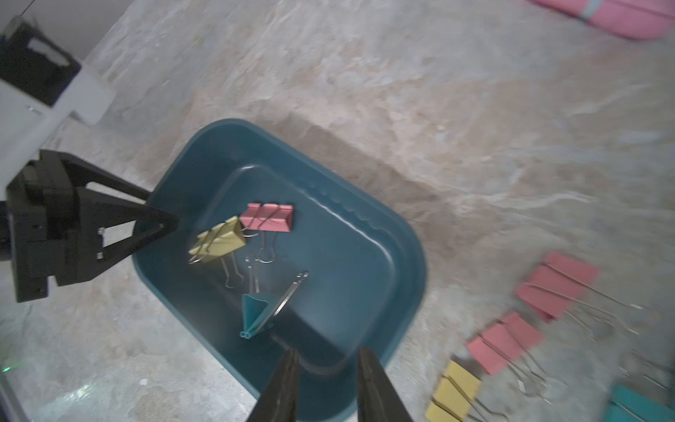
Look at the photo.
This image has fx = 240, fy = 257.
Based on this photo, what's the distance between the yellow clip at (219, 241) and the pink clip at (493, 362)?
26.7 centimetres
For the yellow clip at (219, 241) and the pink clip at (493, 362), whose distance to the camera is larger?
The yellow clip
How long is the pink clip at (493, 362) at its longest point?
5.0 centimetres
